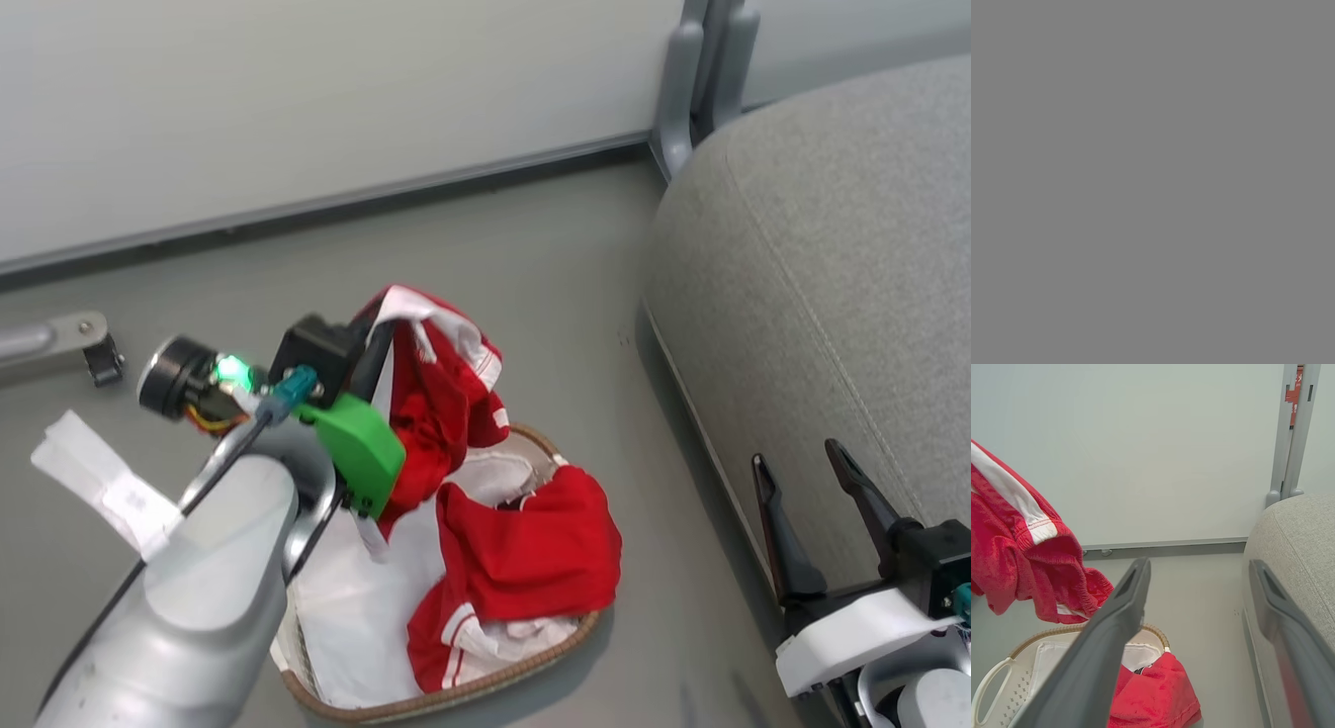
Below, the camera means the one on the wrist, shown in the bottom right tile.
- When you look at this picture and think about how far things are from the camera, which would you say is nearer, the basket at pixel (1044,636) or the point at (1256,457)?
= basket at pixel (1044,636)
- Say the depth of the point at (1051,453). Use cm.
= 73.9
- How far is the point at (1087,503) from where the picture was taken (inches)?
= 31.7
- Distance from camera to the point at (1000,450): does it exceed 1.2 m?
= no
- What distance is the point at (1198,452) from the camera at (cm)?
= 67.1
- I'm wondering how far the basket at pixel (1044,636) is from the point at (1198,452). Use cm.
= 56.7
